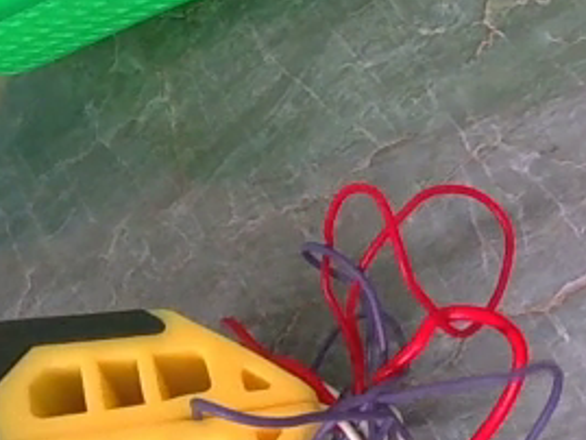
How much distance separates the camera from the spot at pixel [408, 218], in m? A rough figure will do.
Approximately 0.22 m.
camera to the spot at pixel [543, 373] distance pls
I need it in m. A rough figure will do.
Approximately 0.20 m.
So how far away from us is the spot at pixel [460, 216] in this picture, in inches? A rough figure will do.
Approximately 8 in.
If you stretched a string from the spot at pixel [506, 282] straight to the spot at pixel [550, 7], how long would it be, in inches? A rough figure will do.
Approximately 3 in.
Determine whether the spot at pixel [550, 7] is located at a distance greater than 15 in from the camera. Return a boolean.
False
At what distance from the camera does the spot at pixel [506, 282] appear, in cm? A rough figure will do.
Approximately 20 cm.
